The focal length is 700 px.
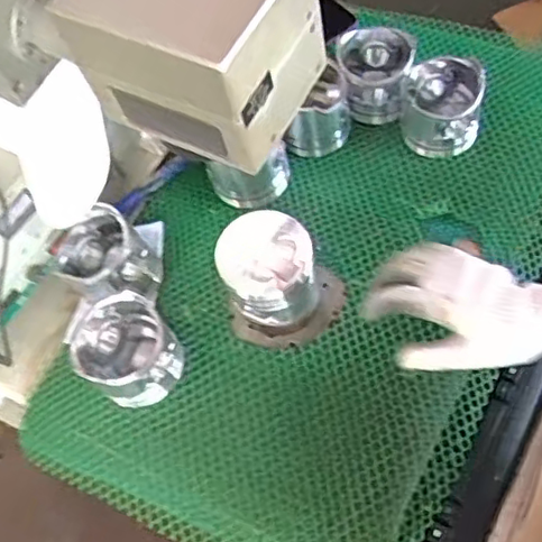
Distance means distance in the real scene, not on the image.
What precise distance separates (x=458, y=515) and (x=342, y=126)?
17.70 inches

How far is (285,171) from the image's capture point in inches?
32.38

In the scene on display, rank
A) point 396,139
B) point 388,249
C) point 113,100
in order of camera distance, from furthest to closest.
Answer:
1. point 396,139
2. point 388,249
3. point 113,100

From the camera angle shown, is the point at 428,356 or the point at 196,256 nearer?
the point at 428,356

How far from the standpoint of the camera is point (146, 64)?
37.6 cm

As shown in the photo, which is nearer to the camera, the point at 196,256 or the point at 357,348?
the point at 357,348

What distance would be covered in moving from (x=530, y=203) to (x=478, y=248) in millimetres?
84

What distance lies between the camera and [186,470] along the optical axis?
68.5cm

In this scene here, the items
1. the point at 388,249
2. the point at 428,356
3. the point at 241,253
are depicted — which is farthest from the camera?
the point at 388,249

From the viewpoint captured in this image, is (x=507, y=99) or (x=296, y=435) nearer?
(x=296, y=435)

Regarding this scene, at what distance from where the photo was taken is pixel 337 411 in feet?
2.24

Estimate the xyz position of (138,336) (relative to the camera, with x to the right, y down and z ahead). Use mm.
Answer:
(-135, 66, 725)

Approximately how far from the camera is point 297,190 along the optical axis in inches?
31.80

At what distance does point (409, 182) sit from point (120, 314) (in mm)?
353

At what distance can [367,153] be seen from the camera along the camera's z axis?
827 millimetres

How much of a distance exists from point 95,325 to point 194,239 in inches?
6.44

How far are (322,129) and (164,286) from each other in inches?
9.99

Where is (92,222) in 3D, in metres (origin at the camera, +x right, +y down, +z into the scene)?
(-0.195, -0.053, 0.778)

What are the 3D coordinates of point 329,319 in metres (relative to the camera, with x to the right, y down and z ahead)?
(0.062, 0.051, 0.734)

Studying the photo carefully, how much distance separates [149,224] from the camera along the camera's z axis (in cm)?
81.1

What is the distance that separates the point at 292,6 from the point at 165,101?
0.09m

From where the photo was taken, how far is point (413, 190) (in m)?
0.79

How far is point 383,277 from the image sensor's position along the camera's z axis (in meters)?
0.60
